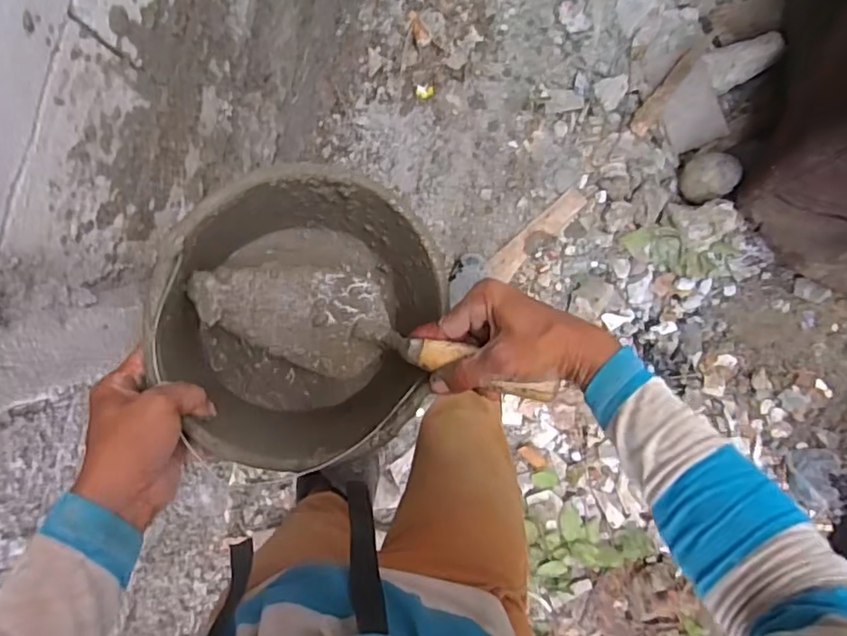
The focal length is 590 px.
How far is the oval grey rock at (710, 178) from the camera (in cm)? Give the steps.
Opposite edges: (678, 178), (741, 178)
Actual span ≈ 13.5 cm
Apparent span = 741 - 678 = 63 px
Distance = focal length * actual span / apparent span = 590 * 13.5 / 63 = 126.4 cm
